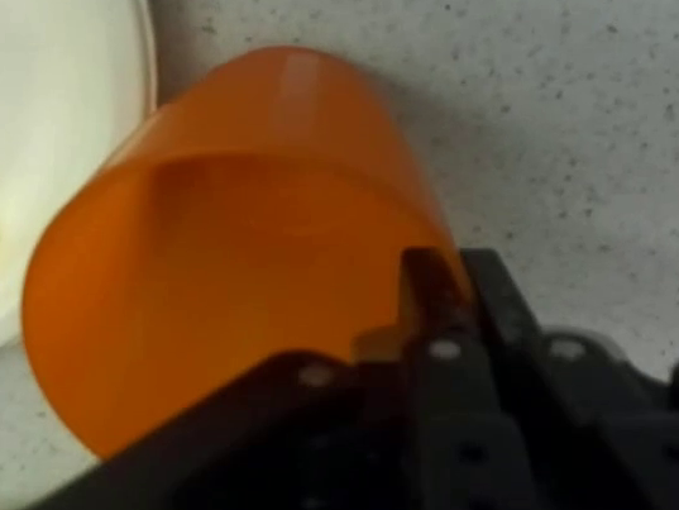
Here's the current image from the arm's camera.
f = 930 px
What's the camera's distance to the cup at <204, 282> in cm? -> 20.3 cm.
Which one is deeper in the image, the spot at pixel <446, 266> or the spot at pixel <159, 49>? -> It's the spot at pixel <159, 49>.
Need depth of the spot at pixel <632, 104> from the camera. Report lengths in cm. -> 24.0 cm.
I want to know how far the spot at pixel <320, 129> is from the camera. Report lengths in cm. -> Approximately 16.0 cm.
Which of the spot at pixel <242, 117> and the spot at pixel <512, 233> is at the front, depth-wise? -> The spot at pixel <242, 117> is the nearer one.
